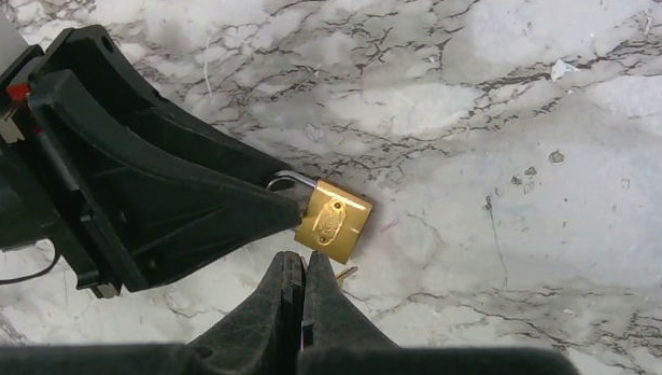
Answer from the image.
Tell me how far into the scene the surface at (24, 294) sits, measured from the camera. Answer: It's 39.3 cm away.
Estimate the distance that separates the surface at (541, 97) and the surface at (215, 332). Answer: 18.0 cm
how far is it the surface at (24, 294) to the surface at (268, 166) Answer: 29.5 cm
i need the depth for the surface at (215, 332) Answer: Maybe 8.6 cm.
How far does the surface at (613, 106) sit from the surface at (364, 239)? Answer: It's about 12.9 cm.
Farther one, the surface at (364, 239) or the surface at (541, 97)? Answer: The surface at (364, 239), I'd say.
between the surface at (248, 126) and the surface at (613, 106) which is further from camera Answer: The surface at (248, 126) is the more distant one.
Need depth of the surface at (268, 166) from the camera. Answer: 24.4 cm from the camera.
